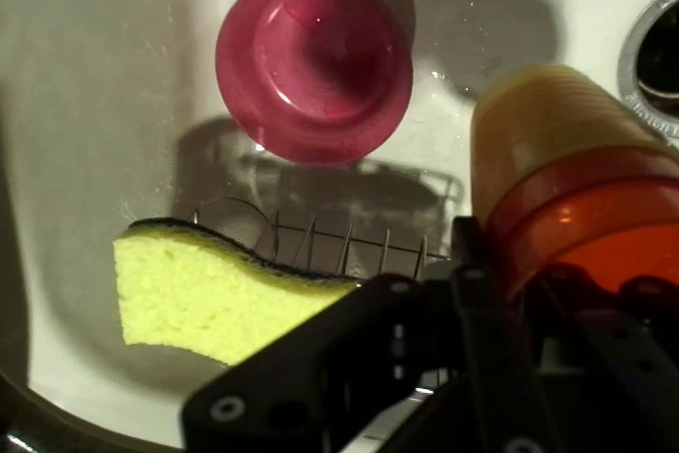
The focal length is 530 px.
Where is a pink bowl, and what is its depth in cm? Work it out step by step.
Pixel: (314, 54)
Opposite edges: (216, 68), (411, 68)
Apparent span = 411 − 216 = 195 px
Physical span ≈ 12.2 cm
Distance = focal length × physical span ÷ apparent span = 530 × 12.2 ÷ 195 = 33.2 cm
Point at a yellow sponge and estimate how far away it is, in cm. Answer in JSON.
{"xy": [211, 301], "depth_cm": 25.5}
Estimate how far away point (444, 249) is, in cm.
40.9
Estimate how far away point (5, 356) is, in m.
0.24
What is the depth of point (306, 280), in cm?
25.6
